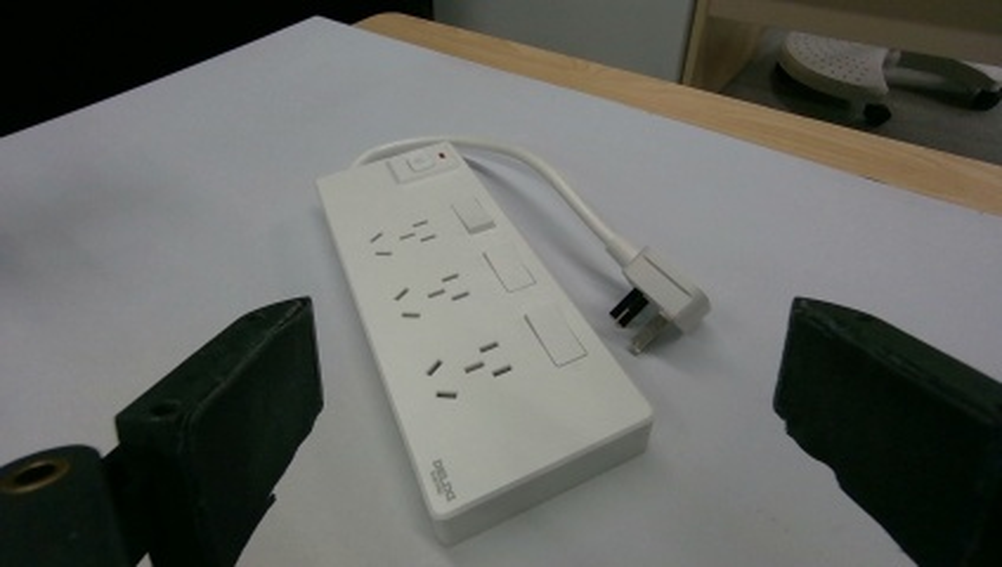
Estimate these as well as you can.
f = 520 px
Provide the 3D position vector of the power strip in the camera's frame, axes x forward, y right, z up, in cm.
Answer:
(18.6, 0.8, -4.6)
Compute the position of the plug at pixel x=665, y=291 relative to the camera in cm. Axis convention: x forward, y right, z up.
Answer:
(21.3, 6.8, -0.4)
